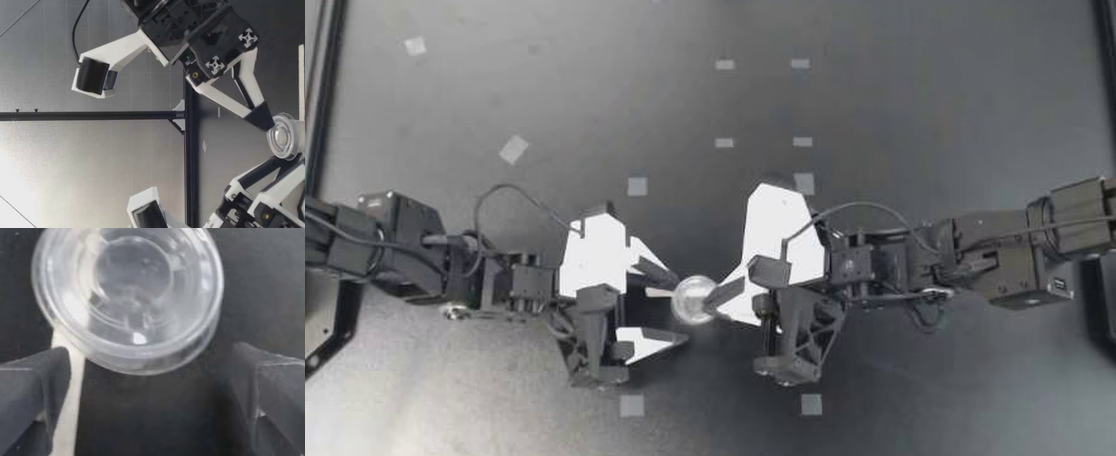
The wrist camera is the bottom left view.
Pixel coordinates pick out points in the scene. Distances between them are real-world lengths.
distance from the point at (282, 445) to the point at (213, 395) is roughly 0.058 m
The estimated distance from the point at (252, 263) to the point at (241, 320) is 0.020 m.
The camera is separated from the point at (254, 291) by 0.181 m.
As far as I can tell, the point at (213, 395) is 0.168 m from the camera.
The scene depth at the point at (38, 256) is 0.176 m.
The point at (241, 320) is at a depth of 0.177 m.
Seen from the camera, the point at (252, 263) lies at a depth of 0.184 m.
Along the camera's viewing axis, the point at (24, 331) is 0.167 m out.
